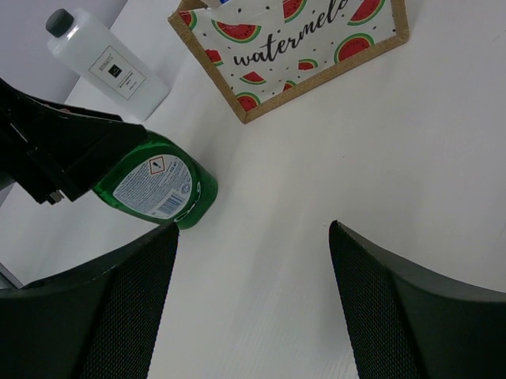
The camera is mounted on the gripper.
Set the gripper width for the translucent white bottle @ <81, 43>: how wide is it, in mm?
About 70 mm.

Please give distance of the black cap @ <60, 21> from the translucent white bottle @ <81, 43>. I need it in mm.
About 30 mm.

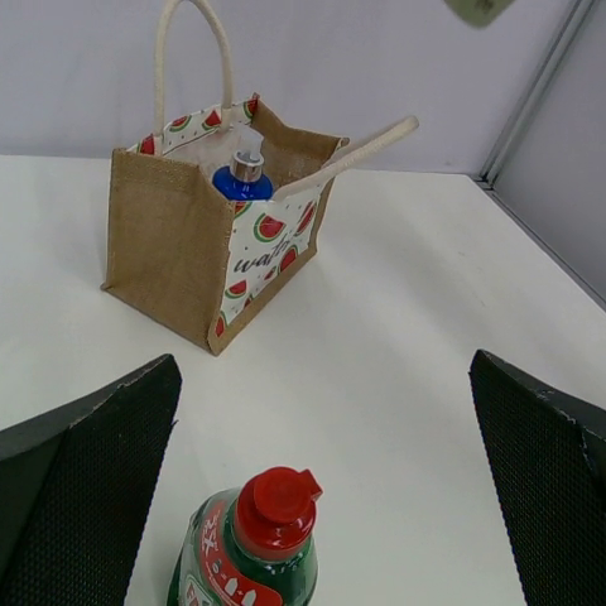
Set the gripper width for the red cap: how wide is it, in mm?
About 29 mm.

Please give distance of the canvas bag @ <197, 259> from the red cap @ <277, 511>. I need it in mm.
About 291 mm.

